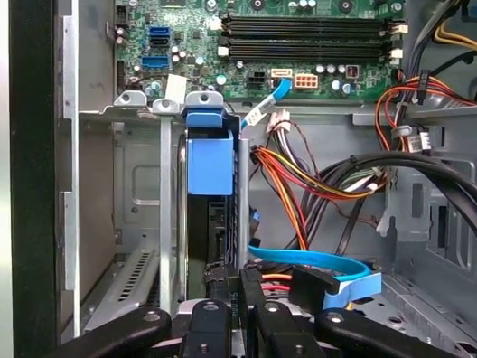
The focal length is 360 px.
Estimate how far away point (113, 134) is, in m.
0.328
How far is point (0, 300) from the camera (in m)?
0.337
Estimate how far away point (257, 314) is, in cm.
11.5
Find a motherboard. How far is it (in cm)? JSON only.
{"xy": [232, 7], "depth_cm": 30.9}
